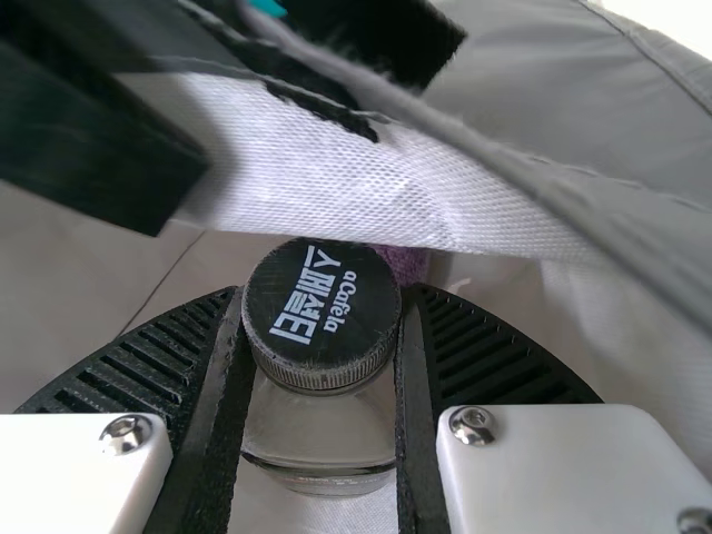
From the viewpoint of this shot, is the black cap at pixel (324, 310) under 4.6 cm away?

no

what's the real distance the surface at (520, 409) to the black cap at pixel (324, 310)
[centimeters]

Approximately 4.9 cm.

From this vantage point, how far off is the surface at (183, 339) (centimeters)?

Close to 9.4 cm.

